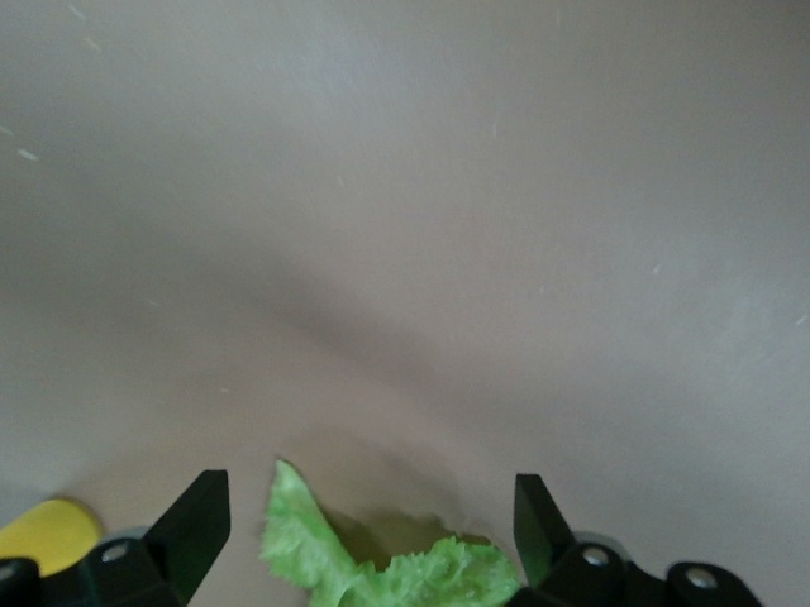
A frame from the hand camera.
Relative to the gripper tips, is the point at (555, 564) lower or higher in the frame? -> lower
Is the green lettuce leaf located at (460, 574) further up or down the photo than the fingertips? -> down
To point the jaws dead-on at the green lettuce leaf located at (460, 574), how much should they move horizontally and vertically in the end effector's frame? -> 4.0 centimeters right, then 9.6 centimeters down
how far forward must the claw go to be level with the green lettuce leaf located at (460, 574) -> 8.7 centimeters
